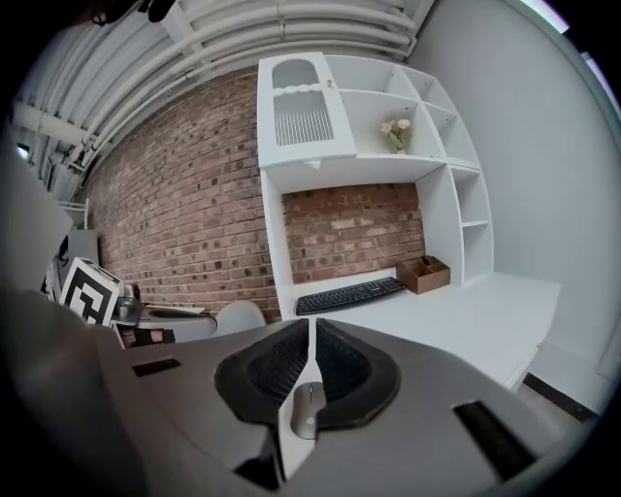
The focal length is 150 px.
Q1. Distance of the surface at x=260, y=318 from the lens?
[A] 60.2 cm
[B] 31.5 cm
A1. A

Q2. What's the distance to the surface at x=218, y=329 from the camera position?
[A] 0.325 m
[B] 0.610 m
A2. B

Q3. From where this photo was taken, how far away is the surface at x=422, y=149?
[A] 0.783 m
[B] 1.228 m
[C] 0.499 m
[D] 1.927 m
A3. C

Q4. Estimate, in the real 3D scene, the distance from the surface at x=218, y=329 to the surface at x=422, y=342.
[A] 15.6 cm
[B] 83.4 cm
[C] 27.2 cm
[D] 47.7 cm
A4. B

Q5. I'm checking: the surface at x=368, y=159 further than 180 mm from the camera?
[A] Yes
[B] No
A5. A

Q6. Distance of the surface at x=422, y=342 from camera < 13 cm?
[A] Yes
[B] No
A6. B

